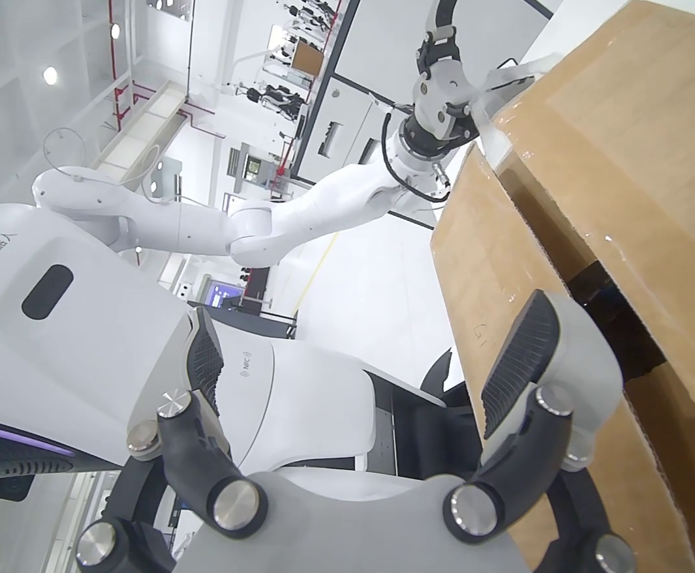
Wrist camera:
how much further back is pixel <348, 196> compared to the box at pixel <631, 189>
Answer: About 323 mm.
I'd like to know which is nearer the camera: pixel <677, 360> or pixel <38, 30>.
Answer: Pixel <677, 360>.
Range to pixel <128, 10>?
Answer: About 4202 mm.
